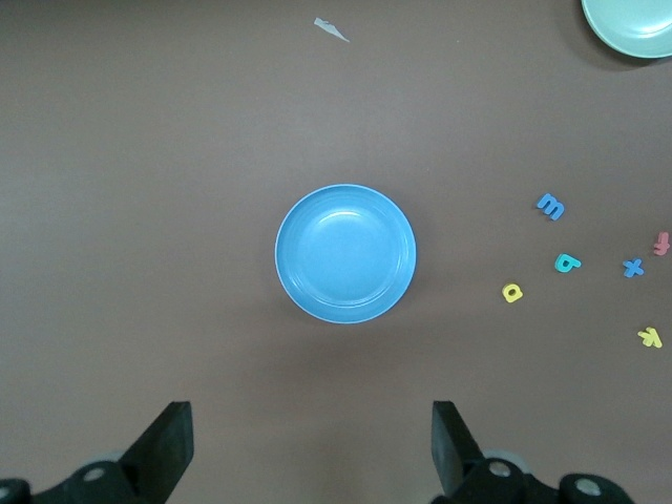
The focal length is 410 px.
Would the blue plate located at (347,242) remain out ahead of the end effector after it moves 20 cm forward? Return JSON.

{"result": true}

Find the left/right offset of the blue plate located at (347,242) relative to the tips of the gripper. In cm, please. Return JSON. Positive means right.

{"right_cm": 2.1}

